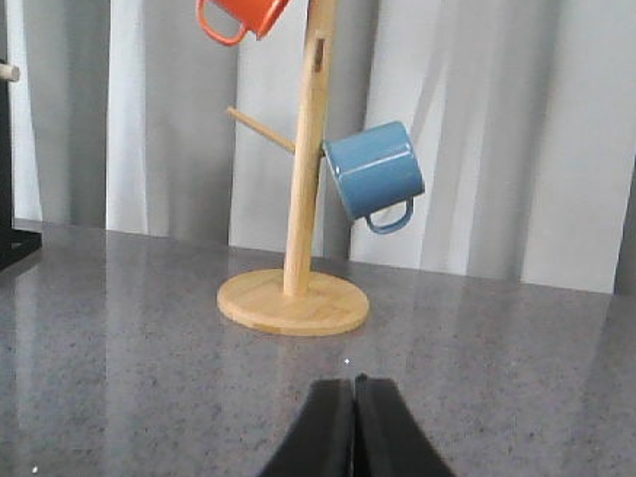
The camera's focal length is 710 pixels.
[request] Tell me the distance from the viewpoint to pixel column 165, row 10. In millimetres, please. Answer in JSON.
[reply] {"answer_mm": 740}
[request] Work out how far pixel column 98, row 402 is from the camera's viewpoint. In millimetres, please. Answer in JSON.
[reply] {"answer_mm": 450}
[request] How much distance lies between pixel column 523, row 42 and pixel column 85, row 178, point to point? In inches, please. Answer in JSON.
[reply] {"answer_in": 19}
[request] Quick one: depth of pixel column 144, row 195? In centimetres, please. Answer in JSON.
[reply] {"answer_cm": 78}
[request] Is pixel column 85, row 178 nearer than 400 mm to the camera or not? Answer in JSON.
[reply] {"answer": false}
